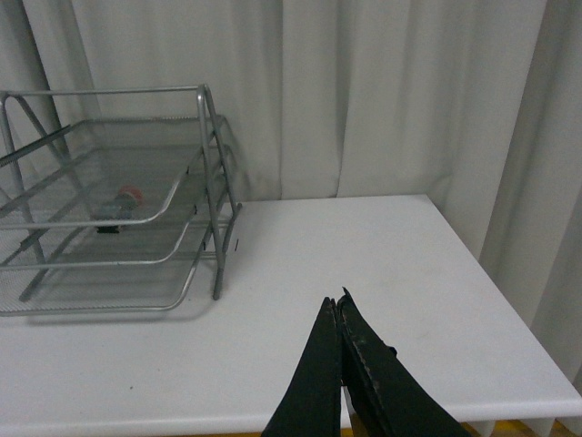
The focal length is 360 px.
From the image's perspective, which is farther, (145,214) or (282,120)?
(282,120)

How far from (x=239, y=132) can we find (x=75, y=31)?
30.5 centimetres

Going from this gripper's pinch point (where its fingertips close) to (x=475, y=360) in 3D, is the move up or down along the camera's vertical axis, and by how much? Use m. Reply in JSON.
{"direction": "down", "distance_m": 0.135}

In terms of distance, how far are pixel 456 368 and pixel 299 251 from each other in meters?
0.285

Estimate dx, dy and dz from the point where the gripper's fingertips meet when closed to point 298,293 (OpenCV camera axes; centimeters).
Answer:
(0.2, 7.8, 41.4)

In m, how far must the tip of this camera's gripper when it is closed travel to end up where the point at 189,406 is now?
0.338

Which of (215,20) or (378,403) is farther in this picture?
(215,20)

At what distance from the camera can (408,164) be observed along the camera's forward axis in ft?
2.359

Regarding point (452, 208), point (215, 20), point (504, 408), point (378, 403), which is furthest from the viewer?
point (452, 208)

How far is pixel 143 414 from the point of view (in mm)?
366

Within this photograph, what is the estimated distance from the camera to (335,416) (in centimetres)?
6.1

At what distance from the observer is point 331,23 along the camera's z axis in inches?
22.74

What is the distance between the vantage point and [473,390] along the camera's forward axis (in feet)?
1.245

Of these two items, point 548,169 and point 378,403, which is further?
point 548,169

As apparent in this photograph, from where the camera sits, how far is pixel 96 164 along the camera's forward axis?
0.585 meters

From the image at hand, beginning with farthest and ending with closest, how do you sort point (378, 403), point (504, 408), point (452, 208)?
1. point (452, 208)
2. point (504, 408)
3. point (378, 403)

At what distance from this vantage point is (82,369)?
415mm

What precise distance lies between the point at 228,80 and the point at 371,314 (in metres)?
0.450

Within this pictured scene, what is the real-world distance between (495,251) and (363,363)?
2.776 ft

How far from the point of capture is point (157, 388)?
0.391m

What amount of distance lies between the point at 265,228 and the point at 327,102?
0.251m

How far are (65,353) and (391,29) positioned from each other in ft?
2.151

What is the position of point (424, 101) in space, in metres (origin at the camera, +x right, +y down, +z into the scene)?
(0.237, -0.217, 0.644)

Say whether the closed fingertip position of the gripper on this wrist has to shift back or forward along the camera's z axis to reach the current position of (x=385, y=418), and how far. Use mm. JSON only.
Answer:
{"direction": "back", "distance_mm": 40}

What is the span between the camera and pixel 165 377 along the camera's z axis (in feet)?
1.324

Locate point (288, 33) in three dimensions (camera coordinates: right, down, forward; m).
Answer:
(-0.004, -0.306, 0.581)

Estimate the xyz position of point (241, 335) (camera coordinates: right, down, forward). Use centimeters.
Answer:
(-6.2, 14.0, 45.2)
